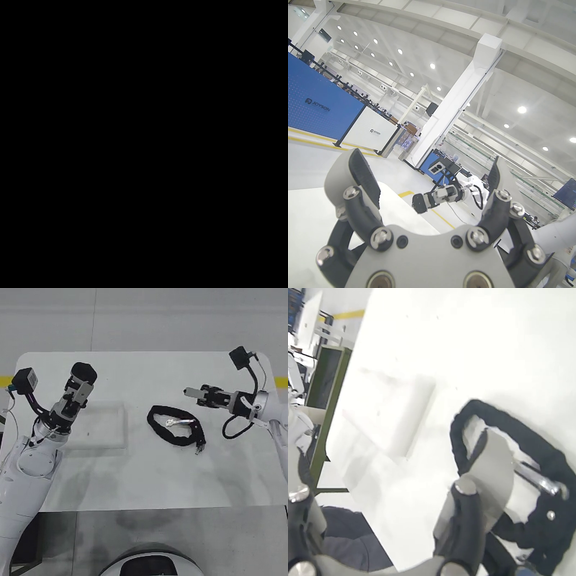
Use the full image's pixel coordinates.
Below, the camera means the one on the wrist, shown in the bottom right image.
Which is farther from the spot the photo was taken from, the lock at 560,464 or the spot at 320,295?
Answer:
The spot at 320,295
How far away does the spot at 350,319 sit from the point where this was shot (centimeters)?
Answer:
About 278.4 centimeters
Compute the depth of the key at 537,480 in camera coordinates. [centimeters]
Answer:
About 25.0 centimeters
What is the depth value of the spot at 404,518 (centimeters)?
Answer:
About 38.7 centimeters
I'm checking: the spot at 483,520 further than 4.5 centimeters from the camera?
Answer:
Yes
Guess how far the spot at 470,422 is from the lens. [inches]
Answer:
About 13.1 inches
